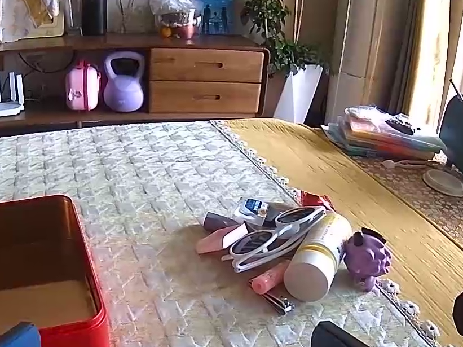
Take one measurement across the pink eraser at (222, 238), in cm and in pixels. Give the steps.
Physical span ≈ 5.8 cm
Opposite edges: (196, 252), (246, 227)
Span in pixels = √((246 - 196)² + (252 - 227)²) = 56 px
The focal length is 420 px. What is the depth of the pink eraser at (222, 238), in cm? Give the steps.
Distance = focal length × physical span / span in pixels = 420 × 5.8 / 56 = 43.5 cm
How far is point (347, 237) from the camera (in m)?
0.420
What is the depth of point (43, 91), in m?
1.942
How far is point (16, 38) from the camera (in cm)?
172.6
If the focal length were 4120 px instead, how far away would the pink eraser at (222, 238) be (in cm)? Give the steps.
Distance = focal length × physical span / span in pixels = 4120 × 5.8 / 56 = 426.7 cm
